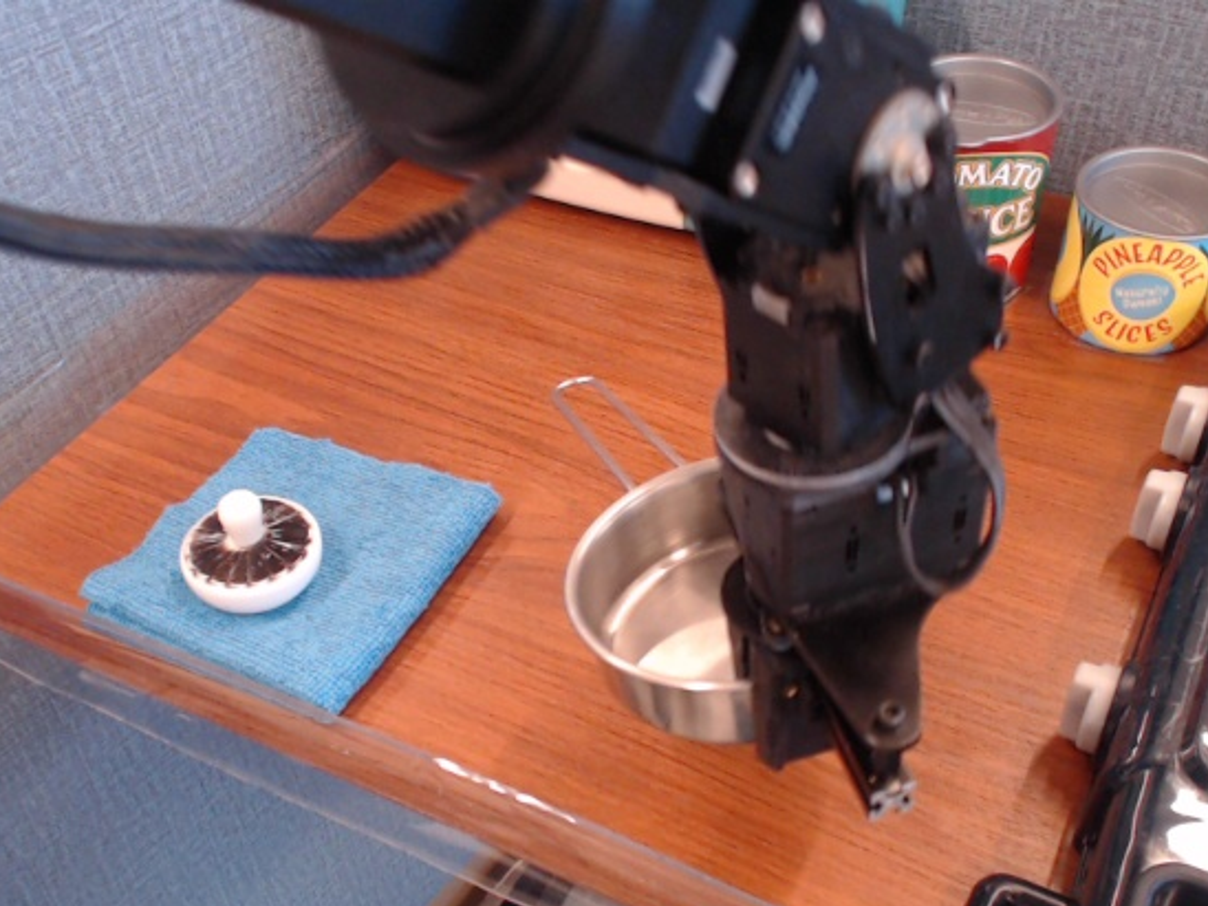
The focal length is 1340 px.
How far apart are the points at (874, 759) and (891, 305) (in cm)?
10.2
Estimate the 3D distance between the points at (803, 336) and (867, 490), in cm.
4.4
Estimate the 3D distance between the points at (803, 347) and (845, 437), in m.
0.023
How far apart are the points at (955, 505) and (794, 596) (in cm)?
3.8
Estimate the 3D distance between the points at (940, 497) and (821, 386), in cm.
4.8
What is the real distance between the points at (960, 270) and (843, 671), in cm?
8.8
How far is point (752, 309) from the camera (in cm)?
24.0
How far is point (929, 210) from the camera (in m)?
0.214
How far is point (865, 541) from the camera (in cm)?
27.6
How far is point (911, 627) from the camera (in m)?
0.283
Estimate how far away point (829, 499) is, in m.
0.263
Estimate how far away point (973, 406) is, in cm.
26.4
